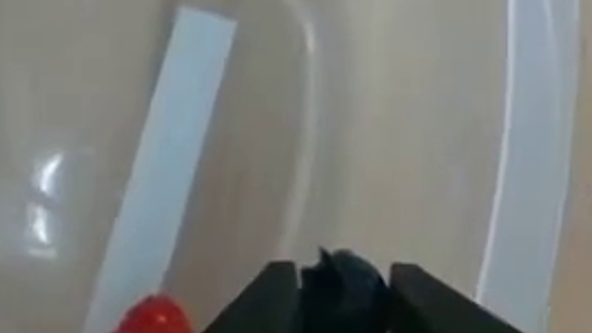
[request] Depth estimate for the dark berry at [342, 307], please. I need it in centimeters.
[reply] That's 10.2 centimeters.
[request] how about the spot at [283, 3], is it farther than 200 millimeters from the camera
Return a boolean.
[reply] False
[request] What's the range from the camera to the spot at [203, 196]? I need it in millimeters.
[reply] Close to 151 millimeters.
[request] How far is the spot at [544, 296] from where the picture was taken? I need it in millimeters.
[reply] Close to 163 millimeters.
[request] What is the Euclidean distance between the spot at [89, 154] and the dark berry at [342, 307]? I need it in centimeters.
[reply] Just about 7.1 centimeters.
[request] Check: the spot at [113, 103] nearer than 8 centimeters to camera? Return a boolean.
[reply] False
